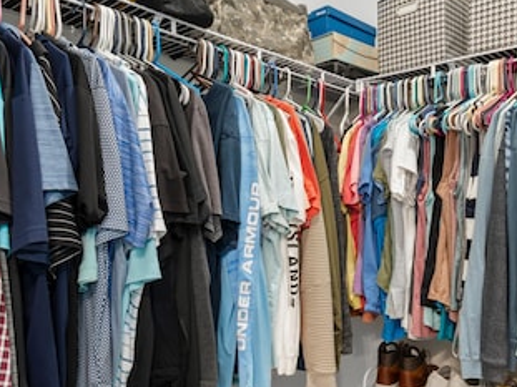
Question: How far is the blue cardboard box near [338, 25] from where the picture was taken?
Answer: In this image, the depth of the blue cardboard box near [338, 25] is roughly 237.1 cm.

